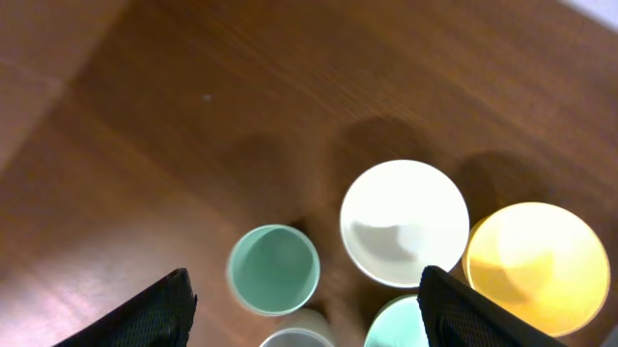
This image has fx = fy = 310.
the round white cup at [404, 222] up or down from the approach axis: down
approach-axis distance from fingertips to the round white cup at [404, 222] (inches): 8.4
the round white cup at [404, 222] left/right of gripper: right
